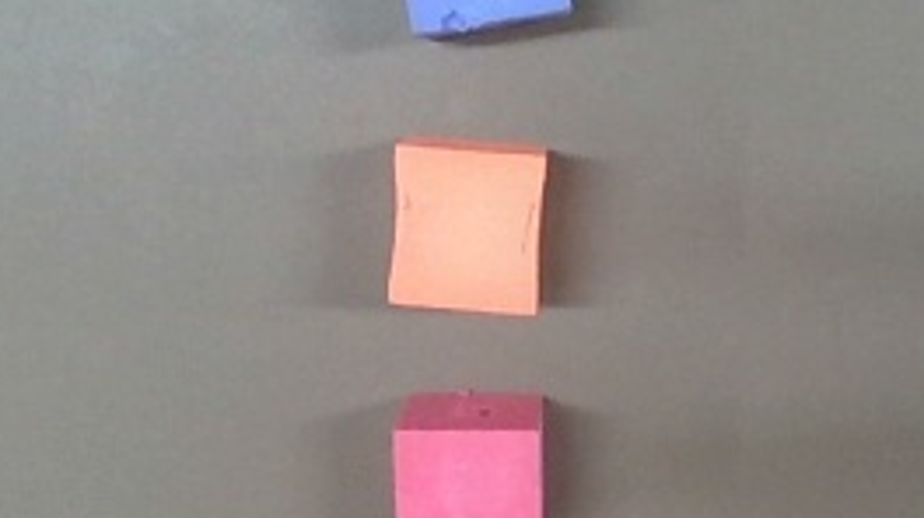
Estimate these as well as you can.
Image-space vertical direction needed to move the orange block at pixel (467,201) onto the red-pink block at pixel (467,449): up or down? Down.
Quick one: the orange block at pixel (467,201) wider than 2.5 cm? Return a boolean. True
